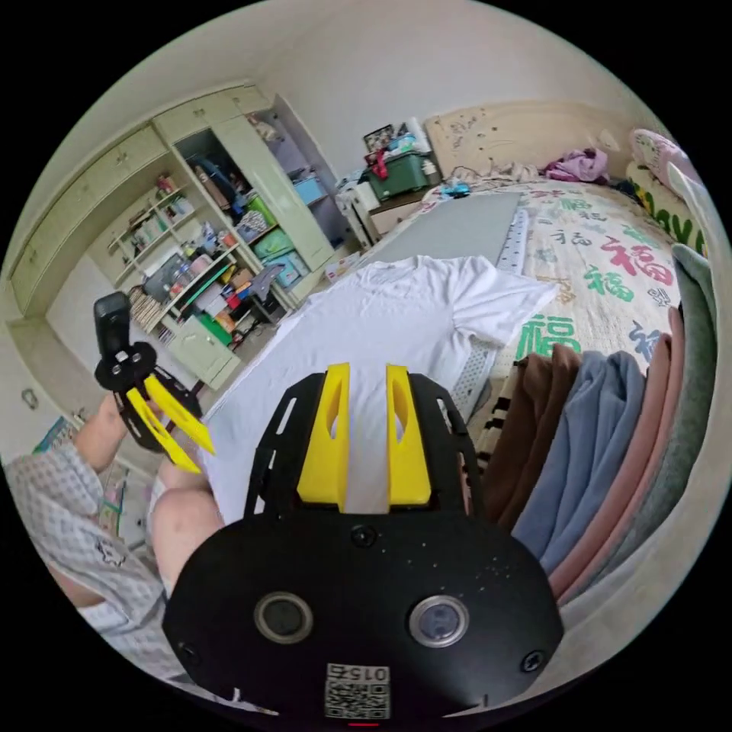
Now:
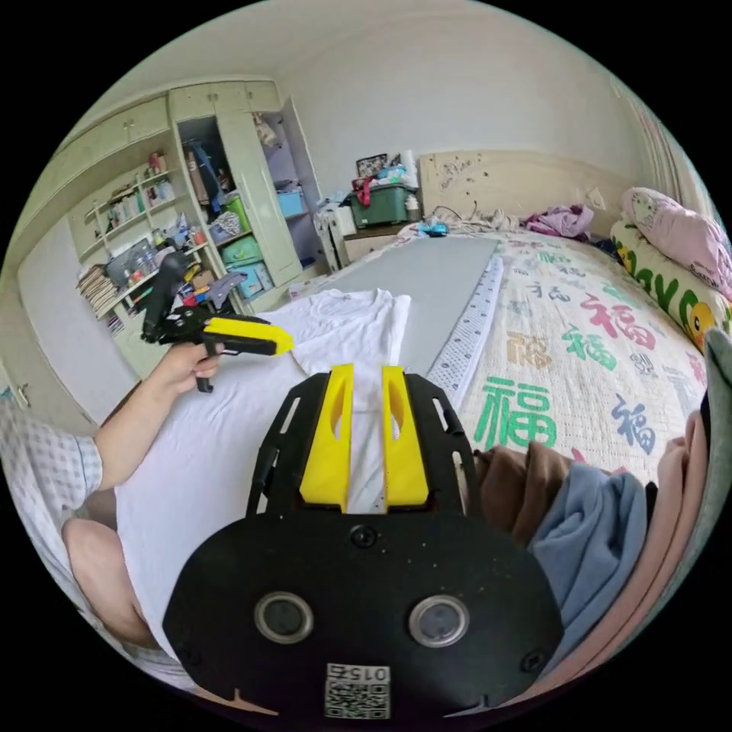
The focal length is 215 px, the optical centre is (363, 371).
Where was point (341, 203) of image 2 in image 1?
[359, 181]
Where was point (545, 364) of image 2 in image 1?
[570, 299]
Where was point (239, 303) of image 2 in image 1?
[280, 293]
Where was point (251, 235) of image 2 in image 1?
[278, 227]
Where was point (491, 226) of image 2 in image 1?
[511, 179]
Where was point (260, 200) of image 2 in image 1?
[278, 194]
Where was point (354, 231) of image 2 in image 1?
[377, 204]
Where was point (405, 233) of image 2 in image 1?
[429, 198]
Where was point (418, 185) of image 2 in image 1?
[430, 149]
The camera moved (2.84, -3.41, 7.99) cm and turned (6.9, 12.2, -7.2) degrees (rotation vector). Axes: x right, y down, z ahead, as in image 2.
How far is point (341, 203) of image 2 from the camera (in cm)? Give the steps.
Match in image 1: (359, 181)
Lens distortion: too large to triangulate
Depth ≈ 161.3 cm
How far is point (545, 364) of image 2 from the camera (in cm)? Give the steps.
Match in image 1: (570, 299)
Lens distortion: too large to triangulate
Depth ≈ 25.4 cm
